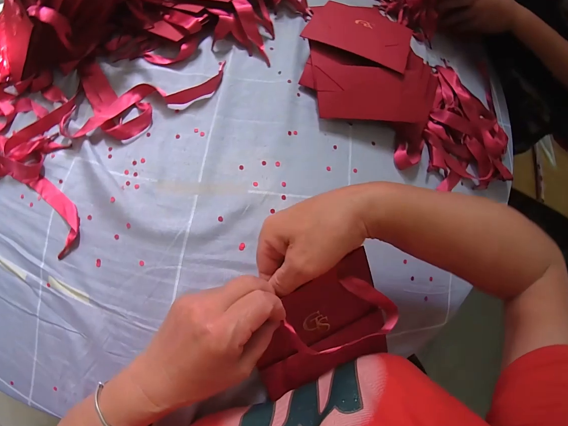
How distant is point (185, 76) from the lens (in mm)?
358

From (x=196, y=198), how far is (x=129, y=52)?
24.4 cm

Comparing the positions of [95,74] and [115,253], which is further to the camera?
[95,74]

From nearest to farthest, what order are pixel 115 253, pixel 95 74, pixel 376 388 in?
pixel 376 388 → pixel 115 253 → pixel 95 74

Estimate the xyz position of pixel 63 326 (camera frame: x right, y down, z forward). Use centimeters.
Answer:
(-23.2, 12.0, 25.3)

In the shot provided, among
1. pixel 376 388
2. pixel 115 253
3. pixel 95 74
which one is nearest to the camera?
pixel 376 388

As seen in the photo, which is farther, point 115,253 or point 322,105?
point 322,105

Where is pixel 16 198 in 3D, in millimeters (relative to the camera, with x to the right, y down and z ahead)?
(-322, -29, 276)

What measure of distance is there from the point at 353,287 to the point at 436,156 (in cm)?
23.7

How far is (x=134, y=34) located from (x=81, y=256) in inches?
12.32

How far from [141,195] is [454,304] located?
0.410 meters

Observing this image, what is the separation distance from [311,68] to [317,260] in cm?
26.7

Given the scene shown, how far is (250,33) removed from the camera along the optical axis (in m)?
0.373

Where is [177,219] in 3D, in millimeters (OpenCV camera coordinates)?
(-110, 6, 308)

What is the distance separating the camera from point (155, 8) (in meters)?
0.355

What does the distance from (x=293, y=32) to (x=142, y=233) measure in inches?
14.13

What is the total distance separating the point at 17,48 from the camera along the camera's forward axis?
262mm

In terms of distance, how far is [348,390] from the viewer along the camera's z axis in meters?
0.230

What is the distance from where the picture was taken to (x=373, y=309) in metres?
0.304

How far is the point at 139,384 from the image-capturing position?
0.184 meters

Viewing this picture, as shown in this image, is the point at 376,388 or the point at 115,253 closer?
the point at 376,388

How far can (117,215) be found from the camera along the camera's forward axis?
29.6 cm

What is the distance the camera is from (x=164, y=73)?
0.355 meters
